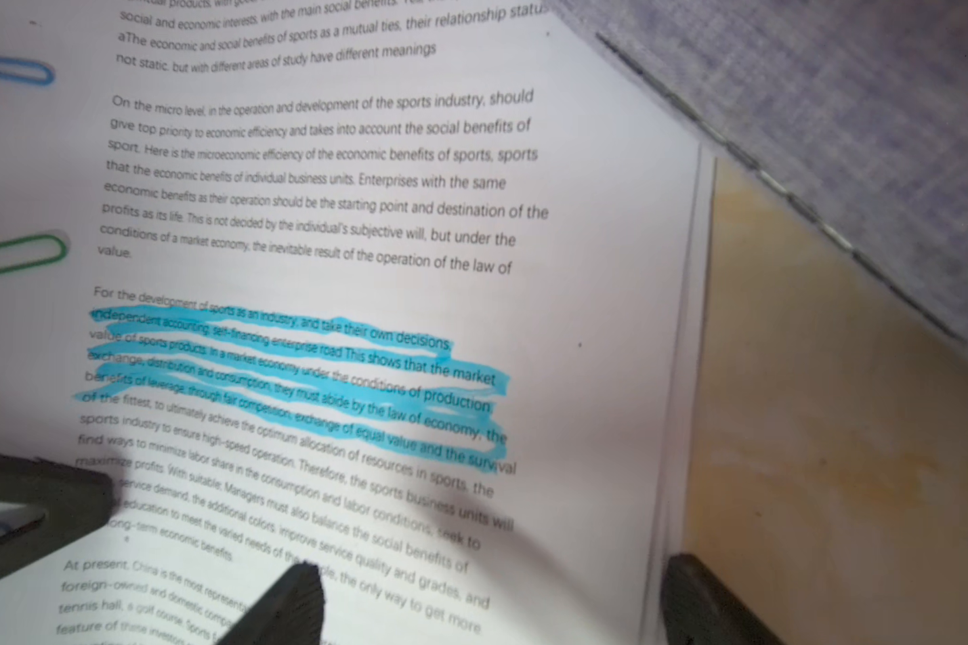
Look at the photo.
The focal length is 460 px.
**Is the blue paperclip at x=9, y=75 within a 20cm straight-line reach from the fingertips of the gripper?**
No

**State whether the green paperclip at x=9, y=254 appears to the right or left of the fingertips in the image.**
Left

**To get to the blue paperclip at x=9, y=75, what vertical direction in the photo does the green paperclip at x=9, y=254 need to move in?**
Up

